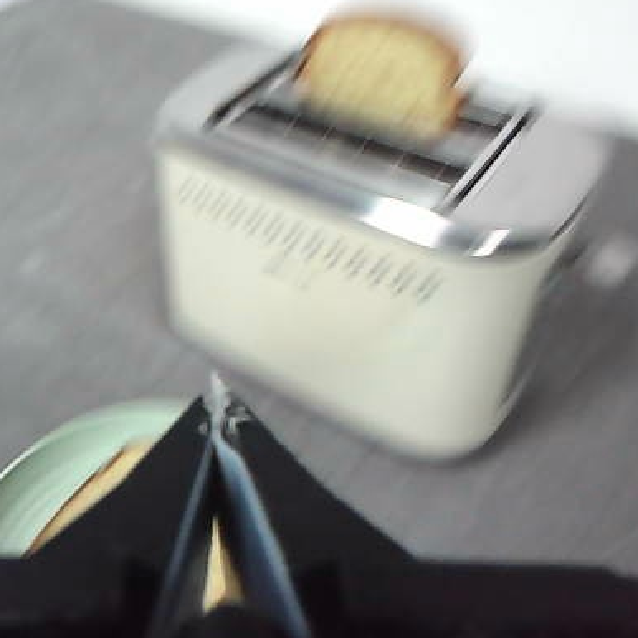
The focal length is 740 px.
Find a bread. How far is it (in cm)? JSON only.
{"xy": [376, 70], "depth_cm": 44.9}
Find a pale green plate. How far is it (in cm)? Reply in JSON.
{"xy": [37, 483], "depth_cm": 46.1}
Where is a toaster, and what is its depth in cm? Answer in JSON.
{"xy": [364, 268], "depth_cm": 39.8}
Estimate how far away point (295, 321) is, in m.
0.457
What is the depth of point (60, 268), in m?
0.629
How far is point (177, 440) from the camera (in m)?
0.109
